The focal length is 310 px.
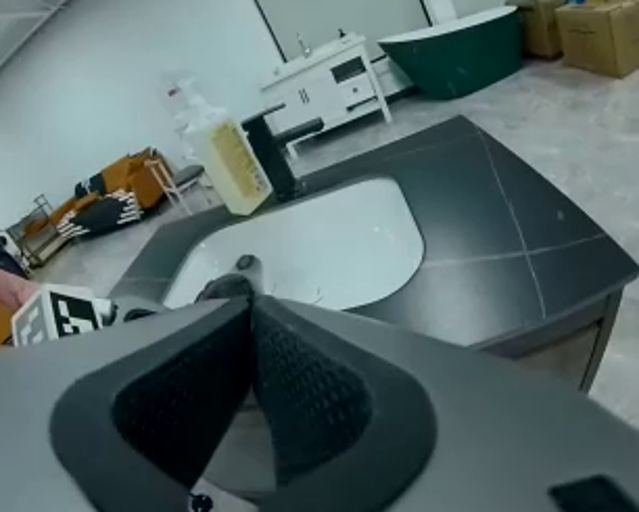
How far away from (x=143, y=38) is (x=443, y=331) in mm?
3518

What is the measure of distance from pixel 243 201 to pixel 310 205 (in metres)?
0.141

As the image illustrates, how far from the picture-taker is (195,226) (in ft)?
2.321

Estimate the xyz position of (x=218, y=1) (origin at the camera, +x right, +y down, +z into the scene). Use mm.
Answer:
(-889, -2320, 2200)

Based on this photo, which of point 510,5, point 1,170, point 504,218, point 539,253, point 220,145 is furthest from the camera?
point 1,170

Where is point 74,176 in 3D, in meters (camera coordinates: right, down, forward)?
(-3.203, -0.849, 3.347)

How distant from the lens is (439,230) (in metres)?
0.406

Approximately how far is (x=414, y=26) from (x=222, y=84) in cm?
200.0

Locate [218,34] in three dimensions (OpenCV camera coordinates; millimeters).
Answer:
(-924, -2059, 2399)

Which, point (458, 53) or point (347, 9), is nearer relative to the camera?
point (458, 53)

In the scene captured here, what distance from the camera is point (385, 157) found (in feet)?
1.992

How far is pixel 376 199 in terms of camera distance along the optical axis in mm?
524

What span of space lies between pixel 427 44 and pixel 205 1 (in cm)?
207.7

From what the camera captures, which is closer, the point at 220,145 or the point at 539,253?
the point at 539,253

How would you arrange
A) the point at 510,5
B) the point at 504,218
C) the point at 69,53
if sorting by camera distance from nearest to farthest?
the point at 504,218 < the point at 510,5 < the point at 69,53

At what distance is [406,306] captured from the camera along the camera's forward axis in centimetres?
35.0

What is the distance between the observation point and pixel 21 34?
2.036 m

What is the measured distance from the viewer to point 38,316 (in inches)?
9.99

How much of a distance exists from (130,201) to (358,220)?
325.3cm

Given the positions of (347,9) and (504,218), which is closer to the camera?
(504,218)

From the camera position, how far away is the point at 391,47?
2197 millimetres

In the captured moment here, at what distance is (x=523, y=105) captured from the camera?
6.157 ft

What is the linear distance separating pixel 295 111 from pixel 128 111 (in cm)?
197.9
